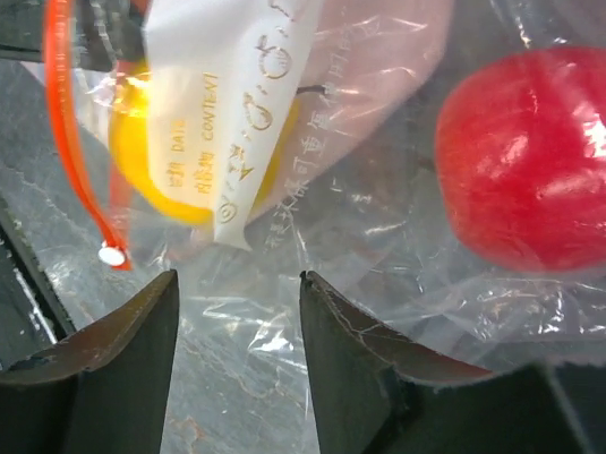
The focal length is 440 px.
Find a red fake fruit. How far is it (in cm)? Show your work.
Position in the image: (521, 129)
Endpoints: (521, 54), (521, 270)
Size in pixels = 270 - 54 = 216 px
Actual size ≈ 7.2 cm
Depth = focal length * actual size / size in pixels = 440 * 7.2 / 216 = 14.7 cm
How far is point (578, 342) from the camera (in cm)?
18.7
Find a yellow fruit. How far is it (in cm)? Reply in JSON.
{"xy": [128, 131], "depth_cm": 15.7}
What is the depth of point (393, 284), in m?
0.220
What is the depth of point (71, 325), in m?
0.310
